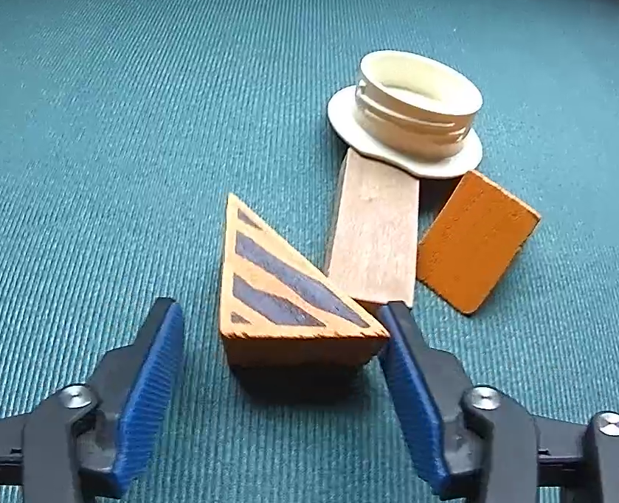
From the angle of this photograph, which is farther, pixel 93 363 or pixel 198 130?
pixel 198 130

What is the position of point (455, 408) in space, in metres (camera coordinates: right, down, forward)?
(0.029, 0.031, 0.082)

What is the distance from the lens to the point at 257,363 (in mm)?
125

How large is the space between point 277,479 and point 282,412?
2.0 centimetres

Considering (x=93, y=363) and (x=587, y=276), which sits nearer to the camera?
(x=93, y=363)

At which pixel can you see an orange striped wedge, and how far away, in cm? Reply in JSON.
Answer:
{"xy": [285, 288], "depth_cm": 11.4}

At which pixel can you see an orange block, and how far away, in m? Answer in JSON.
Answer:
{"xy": [480, 240], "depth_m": 0.141}

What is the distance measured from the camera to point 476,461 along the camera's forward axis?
0.236 feet

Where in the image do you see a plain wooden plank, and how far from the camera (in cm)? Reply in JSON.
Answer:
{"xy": [377, 237], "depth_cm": 14.2}

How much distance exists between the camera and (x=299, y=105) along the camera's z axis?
0.618 ft

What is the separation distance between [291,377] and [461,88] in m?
0.13

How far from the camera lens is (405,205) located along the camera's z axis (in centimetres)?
15.0

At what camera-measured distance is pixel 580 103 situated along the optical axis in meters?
0.22

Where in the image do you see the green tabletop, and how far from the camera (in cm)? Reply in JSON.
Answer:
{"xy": [56, 133], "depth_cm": 16.6}

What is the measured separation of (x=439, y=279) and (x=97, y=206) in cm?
12.3

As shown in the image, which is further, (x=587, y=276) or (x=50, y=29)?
(x=50, y=29)

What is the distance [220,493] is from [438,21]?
0.858 feet

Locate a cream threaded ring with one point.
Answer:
(414, 111)

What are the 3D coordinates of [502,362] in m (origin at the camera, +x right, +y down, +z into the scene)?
(0.065, 0.039, 0.140)

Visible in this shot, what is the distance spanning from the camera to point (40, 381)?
0.12 meters

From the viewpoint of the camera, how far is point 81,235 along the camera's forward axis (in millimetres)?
145

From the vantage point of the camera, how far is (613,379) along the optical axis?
0.458ft
